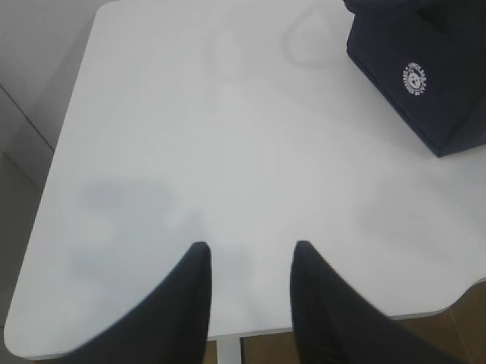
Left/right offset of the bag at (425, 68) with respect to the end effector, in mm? 179 to the right
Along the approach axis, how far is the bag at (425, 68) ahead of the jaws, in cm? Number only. 29.0
